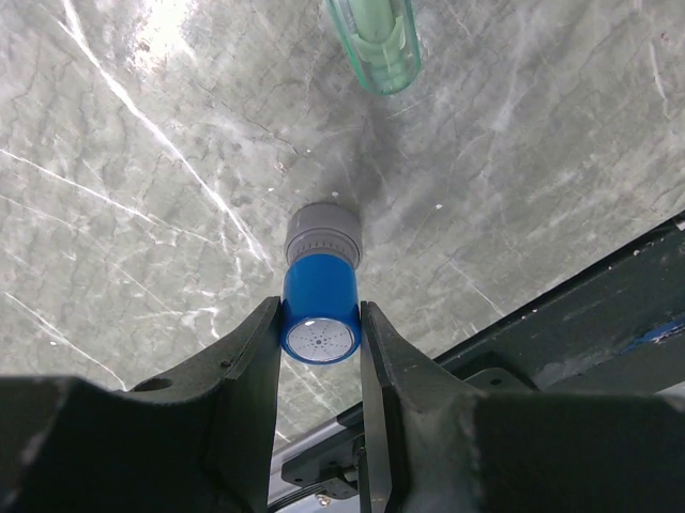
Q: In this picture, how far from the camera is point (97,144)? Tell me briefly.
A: The z-distance from the camera to point (97,144) is 159 mm.
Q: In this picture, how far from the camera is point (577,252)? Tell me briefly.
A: The z-distance from the camera to point (577,252) is 195 mm.
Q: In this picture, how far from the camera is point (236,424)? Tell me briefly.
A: The z-distance from the camera to point (236,424) is 71 mm.
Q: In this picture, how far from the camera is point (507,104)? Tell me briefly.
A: The z-distance from the camera to point (507,104) is 150 mm.
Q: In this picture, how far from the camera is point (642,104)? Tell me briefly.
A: The z-distance from the camera to point (642,104) is 151 mm.
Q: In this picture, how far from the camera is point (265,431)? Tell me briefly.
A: The z-distance from the camera to point (265,431) is 100 mm.
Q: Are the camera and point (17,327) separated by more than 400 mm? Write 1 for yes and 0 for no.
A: 0
